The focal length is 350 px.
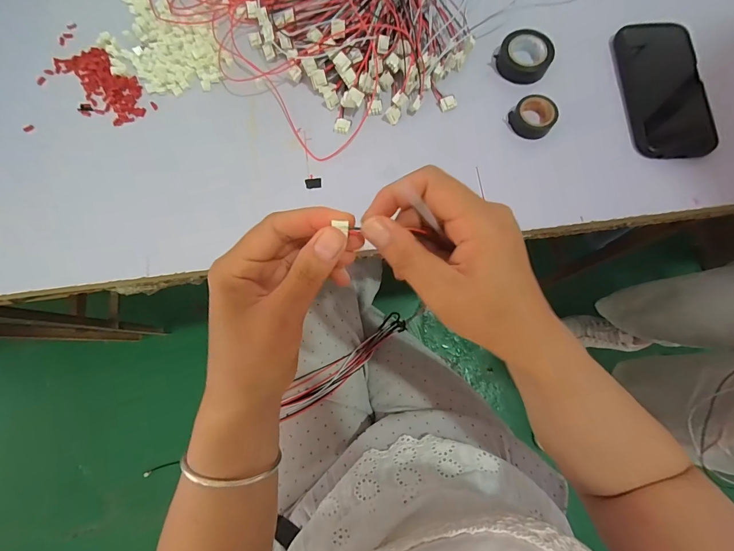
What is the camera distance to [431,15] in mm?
417

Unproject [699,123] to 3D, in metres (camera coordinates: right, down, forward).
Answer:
(0.380, -0.174, 0.400)

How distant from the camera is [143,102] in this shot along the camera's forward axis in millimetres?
417

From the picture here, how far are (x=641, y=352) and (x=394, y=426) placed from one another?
96.6 cm

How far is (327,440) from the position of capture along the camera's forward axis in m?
0.47

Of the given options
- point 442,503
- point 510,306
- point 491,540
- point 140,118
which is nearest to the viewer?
point 510,306

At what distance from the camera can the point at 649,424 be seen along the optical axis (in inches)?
10.94

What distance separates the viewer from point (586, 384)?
0.26 meters

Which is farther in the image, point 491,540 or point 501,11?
point 501,11

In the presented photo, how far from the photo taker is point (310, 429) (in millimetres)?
463

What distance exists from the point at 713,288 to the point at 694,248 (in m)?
0.88

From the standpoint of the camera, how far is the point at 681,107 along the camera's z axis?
413 millimetres

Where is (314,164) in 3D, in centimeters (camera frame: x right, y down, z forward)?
(-6.0, -12.5, 39.4)

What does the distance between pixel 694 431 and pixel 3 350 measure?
5.874 feet

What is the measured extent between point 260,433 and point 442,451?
270 mm

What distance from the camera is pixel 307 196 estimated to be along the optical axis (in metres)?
0.39

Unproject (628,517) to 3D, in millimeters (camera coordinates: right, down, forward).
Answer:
(197, 182, 264)

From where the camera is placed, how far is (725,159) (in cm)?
128.6

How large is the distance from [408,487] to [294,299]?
30.3 centimetres

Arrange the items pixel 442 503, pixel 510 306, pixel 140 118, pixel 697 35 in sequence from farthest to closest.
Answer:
pixel 697 35 > pixel 140 118 > pixel 442 503 > pixel 510 306

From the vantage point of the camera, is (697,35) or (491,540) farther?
(697,35)

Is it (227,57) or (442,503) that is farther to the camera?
(227,57)

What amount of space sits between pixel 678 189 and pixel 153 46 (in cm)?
63.4
